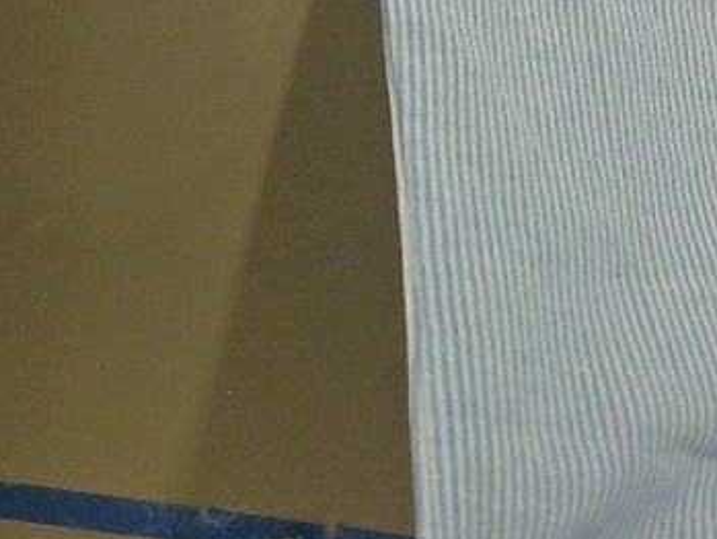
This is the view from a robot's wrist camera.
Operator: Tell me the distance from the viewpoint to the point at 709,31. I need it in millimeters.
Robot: Approx. 262 millimeters.
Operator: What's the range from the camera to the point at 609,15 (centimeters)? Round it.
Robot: Approx. 26 centimeters.
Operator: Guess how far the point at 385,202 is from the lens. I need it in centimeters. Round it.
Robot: Approx. 26 centimeters.
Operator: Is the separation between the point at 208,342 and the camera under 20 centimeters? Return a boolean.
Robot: False
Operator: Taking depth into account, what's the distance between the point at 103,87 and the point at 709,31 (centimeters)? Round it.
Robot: Approx. 17 centimeters.
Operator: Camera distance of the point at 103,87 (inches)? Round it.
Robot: Approx. 10 inches.
